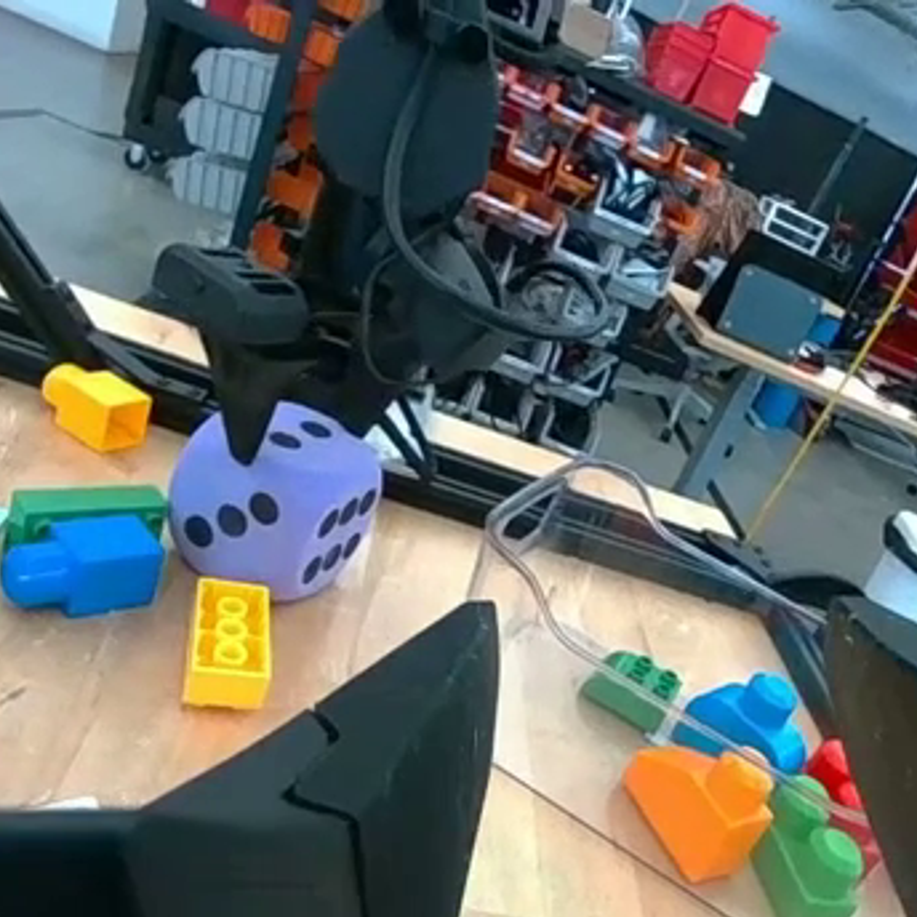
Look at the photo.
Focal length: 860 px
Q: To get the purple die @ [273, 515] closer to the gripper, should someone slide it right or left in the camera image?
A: Right
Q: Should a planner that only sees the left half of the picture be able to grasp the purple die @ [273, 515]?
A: Yes
